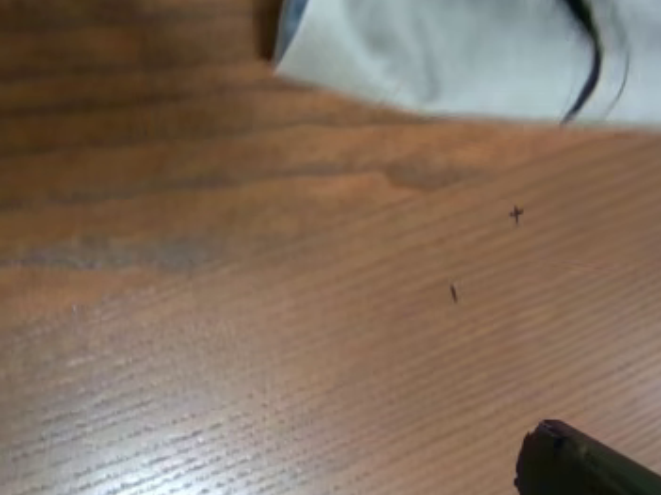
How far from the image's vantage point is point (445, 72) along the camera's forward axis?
20.7cm

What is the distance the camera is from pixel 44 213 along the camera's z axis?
152 mm

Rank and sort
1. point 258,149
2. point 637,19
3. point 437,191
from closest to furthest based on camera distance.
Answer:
point 258,149
point 437,191
point 637,19

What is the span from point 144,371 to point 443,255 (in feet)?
0.346

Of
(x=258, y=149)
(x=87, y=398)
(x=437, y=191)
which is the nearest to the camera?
(x=87, y=398)

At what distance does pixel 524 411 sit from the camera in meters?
0.229

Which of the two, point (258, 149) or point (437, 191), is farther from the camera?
point (437, 191)

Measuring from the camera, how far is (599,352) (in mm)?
246

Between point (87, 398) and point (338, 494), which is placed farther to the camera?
point (338, 494)

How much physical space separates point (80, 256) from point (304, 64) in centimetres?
8.7

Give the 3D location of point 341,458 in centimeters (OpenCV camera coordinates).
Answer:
(0.3, 6.6, 19.5)

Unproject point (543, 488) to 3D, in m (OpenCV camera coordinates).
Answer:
(0.031, 0.036, 0.095)

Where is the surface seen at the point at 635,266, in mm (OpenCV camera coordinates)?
(118, 7, 254)

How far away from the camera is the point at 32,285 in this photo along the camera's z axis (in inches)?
5.96

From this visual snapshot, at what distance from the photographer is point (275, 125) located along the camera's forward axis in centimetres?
18.3

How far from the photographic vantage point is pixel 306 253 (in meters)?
0.188

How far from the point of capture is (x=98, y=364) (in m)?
0.160

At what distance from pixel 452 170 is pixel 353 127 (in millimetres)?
40

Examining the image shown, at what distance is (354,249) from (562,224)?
0.287ft

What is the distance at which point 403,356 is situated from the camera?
0.205m

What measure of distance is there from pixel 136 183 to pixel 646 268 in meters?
0.202

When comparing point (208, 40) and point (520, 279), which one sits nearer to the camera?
point (208, 40)

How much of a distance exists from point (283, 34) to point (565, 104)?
0.370 feet
